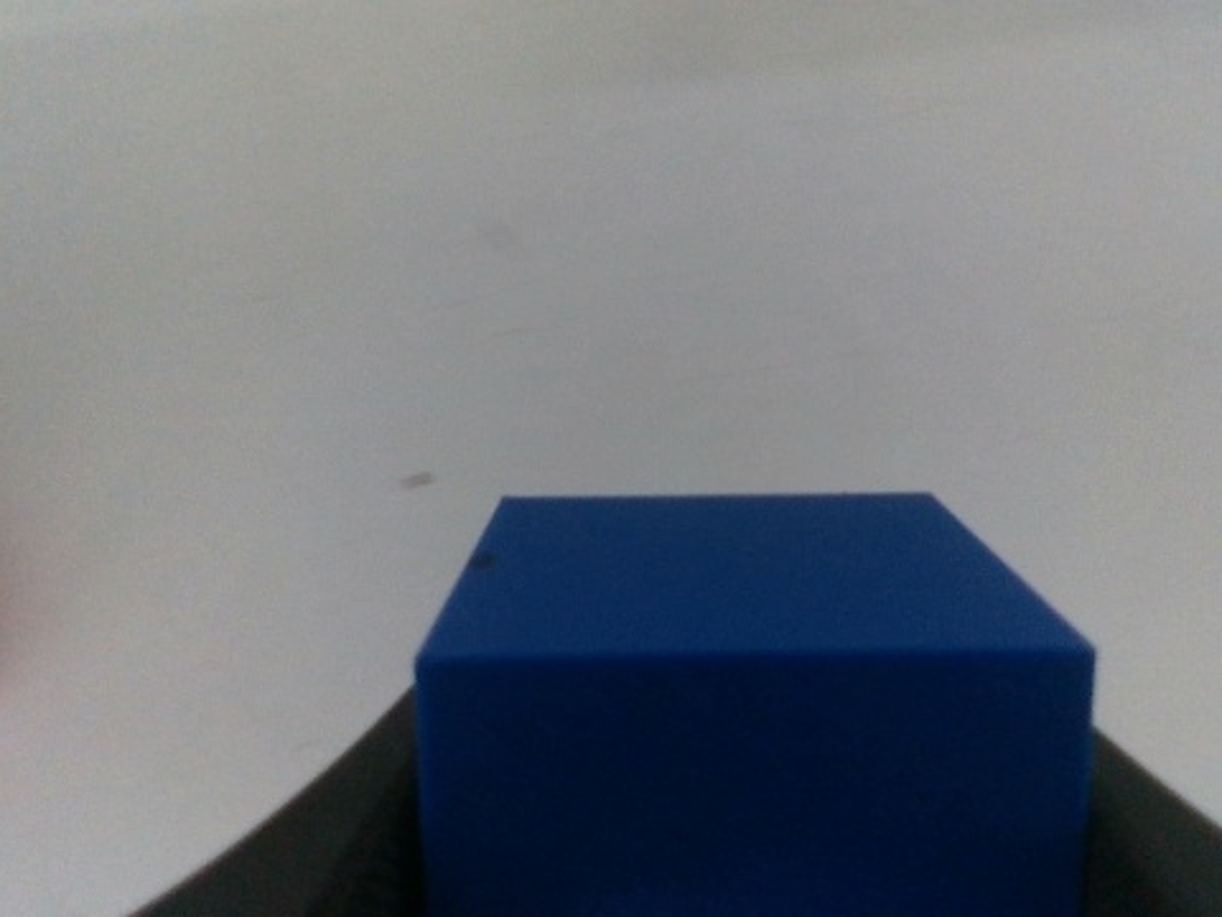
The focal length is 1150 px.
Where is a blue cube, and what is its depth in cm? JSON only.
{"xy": [754, 686], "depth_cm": 8.7}
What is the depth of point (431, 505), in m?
0.268
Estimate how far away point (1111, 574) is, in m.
0.276
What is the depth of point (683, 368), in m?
0.270
